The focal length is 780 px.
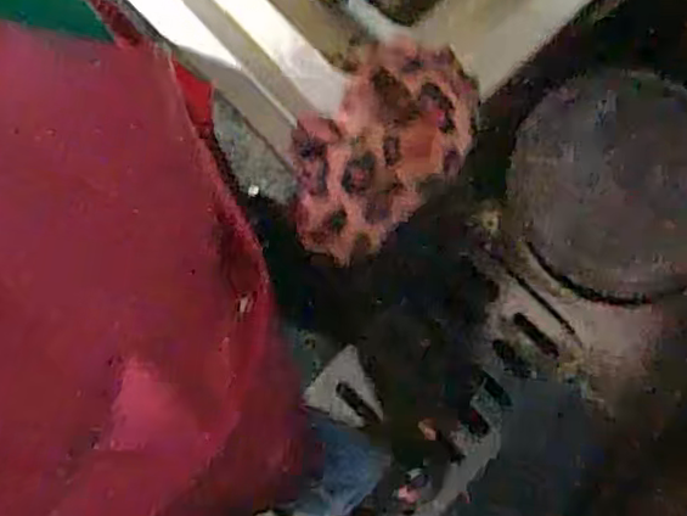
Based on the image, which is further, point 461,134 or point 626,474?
point 626,474

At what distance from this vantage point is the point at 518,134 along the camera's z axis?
1224 millimetres

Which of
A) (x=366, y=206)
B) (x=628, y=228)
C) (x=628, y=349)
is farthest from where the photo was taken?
(x=628, y=349)

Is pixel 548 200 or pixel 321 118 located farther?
pixel 548 200

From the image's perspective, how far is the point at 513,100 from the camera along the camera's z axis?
4.045ft

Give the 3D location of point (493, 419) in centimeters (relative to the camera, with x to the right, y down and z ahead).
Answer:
(26.0, 27.1, 138.2)

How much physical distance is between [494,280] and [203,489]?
0.599 m

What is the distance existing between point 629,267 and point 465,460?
1.484 feet

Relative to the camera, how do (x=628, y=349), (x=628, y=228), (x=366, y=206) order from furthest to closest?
(x=628, y=349) > (x=628, y=228) > (x=366, y=206)

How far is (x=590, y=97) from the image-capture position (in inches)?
46.24

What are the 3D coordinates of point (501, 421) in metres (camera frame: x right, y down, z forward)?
(0.275, 0.276, 1.385)

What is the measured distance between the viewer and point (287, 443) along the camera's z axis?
139.1 cm

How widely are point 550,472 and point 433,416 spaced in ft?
0.719

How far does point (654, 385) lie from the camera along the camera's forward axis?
1.322 m

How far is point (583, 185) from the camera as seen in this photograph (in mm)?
1203

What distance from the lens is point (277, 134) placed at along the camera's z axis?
1.962 feet

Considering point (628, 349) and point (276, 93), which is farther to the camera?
point (628, 349)

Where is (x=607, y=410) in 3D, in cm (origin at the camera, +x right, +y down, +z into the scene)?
(44.4, 25.0, 133.5)

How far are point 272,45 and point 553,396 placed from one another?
0.948 meters

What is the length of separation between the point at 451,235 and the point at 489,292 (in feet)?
0.411

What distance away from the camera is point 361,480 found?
1356mm

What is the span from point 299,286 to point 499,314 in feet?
1.187

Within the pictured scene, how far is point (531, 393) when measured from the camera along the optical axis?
4.503ft
